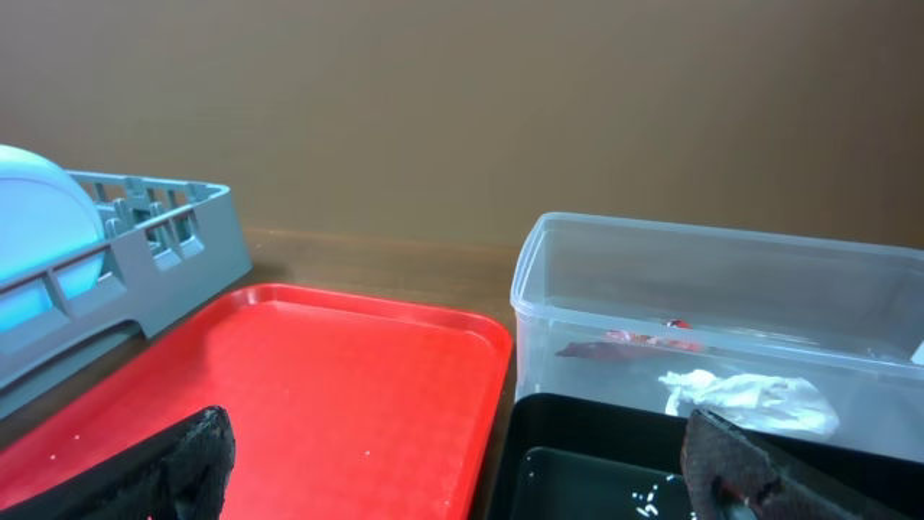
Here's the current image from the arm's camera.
Prompt: To line the hand up with the black tray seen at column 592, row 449, how far left or right, and how far up or down?
Response: right by 88mm; down by 171mm

Prompt: How far forward is the black tray, measured from the fingertips along where the gripper points?
Response: 156mm

